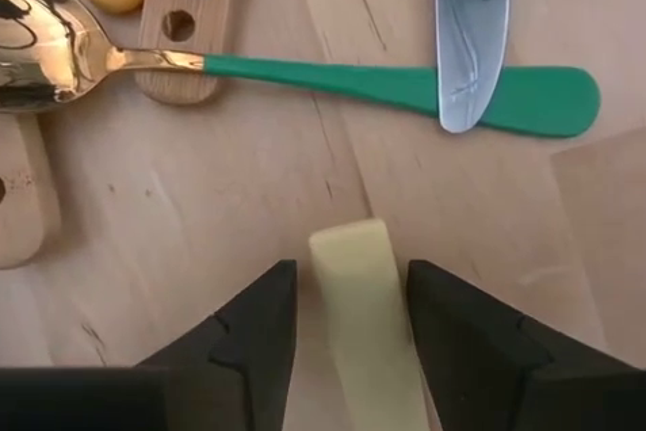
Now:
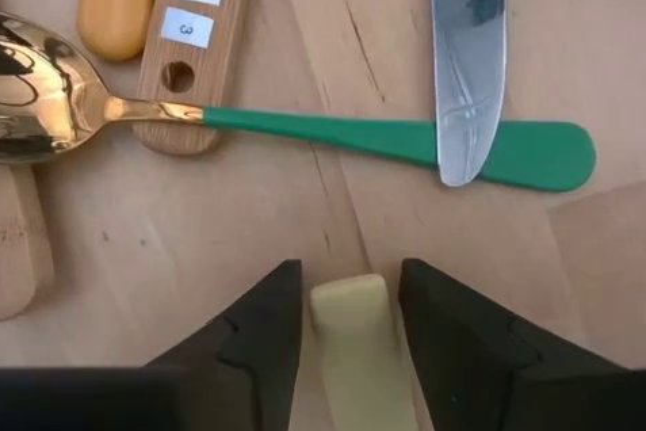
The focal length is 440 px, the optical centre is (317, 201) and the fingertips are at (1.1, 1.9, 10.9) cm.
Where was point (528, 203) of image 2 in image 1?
[531, 150]
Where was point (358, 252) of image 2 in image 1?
[359, 200]
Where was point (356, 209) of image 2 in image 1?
[358, 157]
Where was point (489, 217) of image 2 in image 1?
[491, 166]
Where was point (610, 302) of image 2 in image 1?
[612, 255]
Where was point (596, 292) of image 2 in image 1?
[599, 243]
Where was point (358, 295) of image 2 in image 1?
[360, 240]
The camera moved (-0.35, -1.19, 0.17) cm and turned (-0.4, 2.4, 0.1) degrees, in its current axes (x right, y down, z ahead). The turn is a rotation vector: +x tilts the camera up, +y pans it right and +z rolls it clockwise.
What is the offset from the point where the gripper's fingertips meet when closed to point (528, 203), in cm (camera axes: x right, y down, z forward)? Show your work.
Match in image 1: (531, 150)
Lens distortion: small
Corrected for the turn = (531, 150) rotated by (0.4, -2.4, -0.1) degrees = (509, 148)
Shift in y = 148 − 203 = -55 px
Pixels from centre = 148 − 201 = -53 px
Depth = (focal length × move down − pixels from centre × move ahead) ÷ shift = (440 × (-1.19) − (-53) × 0.17) ÷ (-55) = (-523.6 − (-9.01)) ÷ (-55) = -514.59 ÷ (-55) = 9.4 cm
Right of the camera = (x − centre x) × depth ÷ focal length = (528 − 317) × 9.4 ÷ 440 = 4.5 cm
Down from the camera = (y − centre y) × depth ÷ focal length = (203 − 201) × 9.4 ÷ 440 = 0.0 cm
From the fingertips = (right, down, depth) − fingertips = (4.5, 0.0, 9.4) − (1.1, 1.9, 10.9) = (3.4, -1.9, -1.5) cm
Would the fingertips close on that exact spot? no
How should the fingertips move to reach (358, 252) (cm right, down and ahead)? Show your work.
Match in image 1: (359, 200)
Lens distortion: small
Corrected for the turn = (359, 200) rotated by (0.4, -2.4, -0.1) degrees = (340, 197)
Shift in y = 197 − 252 = -55 px
Pixels from centre = 197 − 201 = -4 px
Depth = (focal length × move down − pixels from centre × move ahead) ÷ shift = (440 × (-1.19) − (-4) × 0.17) ÷ (-55) = (-523.6 − (-0.68)) ÷ (-55) = -522.92 ÷ (-55) = 9.5 cm
Right of the camera = (x − centre x) × depth ÷ focal length = (358 − 317) × 9.5 ÷ 440 = 0.9 cm
Down from the camera = (y − centre y) × depth ÷ focal length = (252 − 201) × 9.5 ÷ 440 = 1.1 cm
From the fingertips = (right, down, depth) − fingertips = (0.9, 1.1, 9.5) − (1.1, 1.9, 10.9) = (-0.2, -0.8, -1.4) cm
Would the fingertips close on that exact spot? maybe
